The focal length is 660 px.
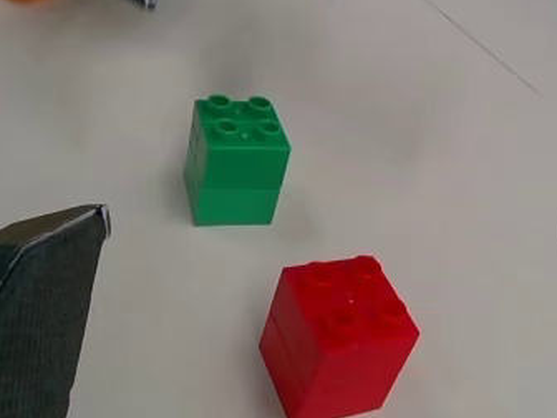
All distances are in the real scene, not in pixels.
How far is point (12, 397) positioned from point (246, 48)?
0.316 metres

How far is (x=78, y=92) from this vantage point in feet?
0.982

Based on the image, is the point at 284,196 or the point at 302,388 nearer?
the point at 302,388

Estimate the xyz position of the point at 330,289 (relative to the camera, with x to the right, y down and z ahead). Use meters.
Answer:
(0.015, 0.023, 0.190)

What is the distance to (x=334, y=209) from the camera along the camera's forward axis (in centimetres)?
27.6

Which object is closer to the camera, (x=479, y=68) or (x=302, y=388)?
(x=302, y=388)

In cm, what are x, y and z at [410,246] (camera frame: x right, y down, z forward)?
(5.4, 1.5, 26.8)

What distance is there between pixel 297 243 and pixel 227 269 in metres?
0.032

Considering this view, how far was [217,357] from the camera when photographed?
0.685 ft

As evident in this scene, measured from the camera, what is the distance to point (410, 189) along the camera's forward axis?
0.297 metres

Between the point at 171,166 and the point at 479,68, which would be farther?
the point at 479,68

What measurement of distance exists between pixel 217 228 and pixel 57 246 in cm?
17.2

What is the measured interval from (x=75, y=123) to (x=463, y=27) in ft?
1.004

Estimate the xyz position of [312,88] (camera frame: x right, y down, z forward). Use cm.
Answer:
(1.8, -6.5, 34.7)

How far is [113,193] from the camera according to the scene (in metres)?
0.255

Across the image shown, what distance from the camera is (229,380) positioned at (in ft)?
0.667

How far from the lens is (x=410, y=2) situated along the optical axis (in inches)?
19.08

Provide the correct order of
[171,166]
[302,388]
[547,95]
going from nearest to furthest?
[302,388], [171,166], [547,95]

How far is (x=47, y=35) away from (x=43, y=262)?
0.286m

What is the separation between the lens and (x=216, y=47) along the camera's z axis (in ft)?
1.179

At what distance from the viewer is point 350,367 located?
0.183 metres

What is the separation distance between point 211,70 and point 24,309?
28.0 cm

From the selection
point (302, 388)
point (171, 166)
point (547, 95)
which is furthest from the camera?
point (547, 95)
